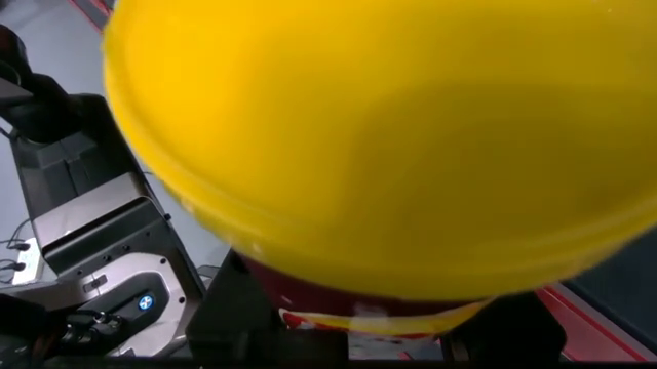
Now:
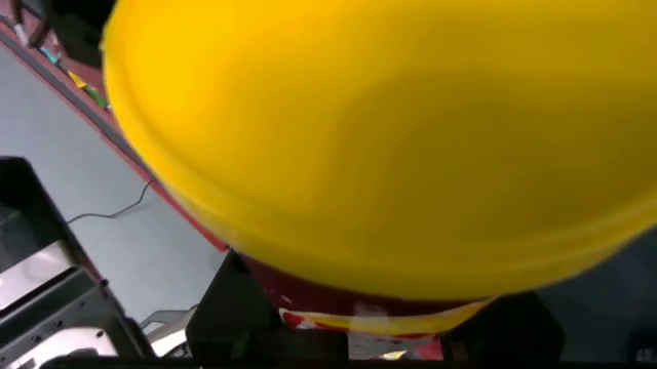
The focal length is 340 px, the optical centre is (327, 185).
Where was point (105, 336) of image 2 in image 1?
[168, 264]
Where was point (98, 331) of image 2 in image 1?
[161, 258]
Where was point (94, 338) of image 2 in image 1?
[159, 264]
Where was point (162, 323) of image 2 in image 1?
[207, 276]
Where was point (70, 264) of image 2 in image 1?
[138, 195]
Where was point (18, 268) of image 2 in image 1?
[96, 189]
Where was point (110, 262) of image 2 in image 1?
hidden
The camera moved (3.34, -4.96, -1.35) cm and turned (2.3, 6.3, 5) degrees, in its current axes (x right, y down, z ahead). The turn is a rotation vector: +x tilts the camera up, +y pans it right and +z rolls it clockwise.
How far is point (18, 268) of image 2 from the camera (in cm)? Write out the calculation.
In image 1: (96, 189)
Lens distortion: small
Corrected for the turn = (96, 189) rotated by (-2.3, -6.3, -5) degrees = (38, 227)
Shift in y = 227 − 268 = -41 px
Pixels from centre = 227 − 185 = 42 px
Depth = (focal length × move down − pixels from centre × move ahead) ÷ shift = (340 × (-4.96) − 42 × (-1.35)) ÷ (-41) = (-1686.4 − (-56.7)) ÷ (-41) = -1629.7 ÷ (-41) = 39.7 cm
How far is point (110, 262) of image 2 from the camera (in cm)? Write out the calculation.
In image 1: hidden, so can't triangulate
Depth by eye ≈ 129.7 cm
